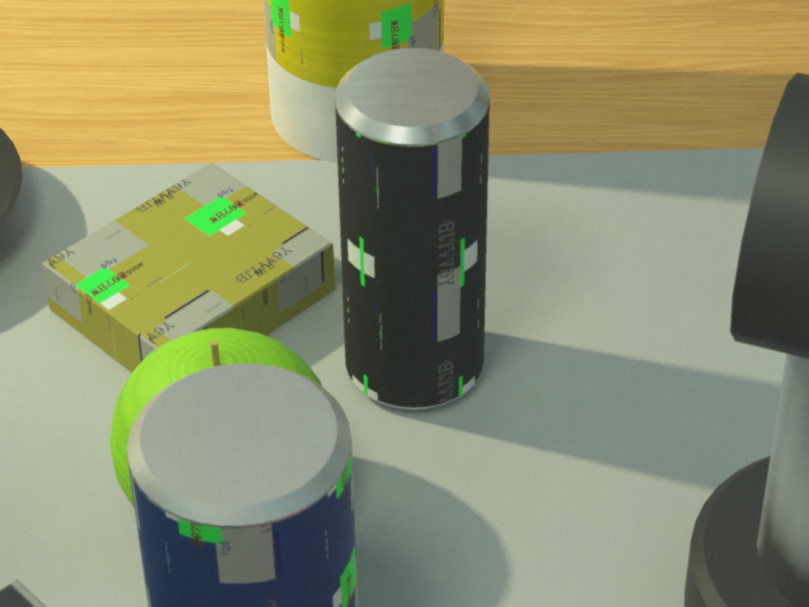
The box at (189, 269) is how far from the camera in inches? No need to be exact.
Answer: 33
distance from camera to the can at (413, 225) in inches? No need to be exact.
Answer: 29
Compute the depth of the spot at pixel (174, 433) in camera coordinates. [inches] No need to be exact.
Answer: 25
